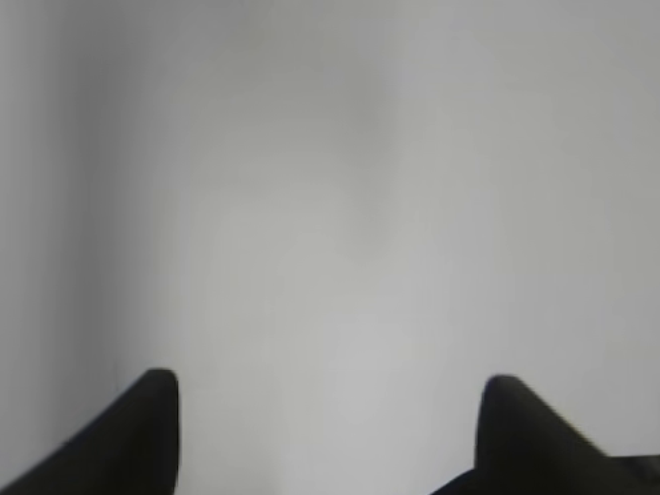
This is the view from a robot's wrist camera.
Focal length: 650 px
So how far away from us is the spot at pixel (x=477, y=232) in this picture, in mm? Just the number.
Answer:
337
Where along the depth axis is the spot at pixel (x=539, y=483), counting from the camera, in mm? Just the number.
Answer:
93
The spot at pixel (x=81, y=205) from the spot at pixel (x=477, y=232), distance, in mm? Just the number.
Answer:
200
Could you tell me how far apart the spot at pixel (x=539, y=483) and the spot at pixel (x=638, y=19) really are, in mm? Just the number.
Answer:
299
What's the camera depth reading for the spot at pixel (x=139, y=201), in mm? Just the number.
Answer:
327
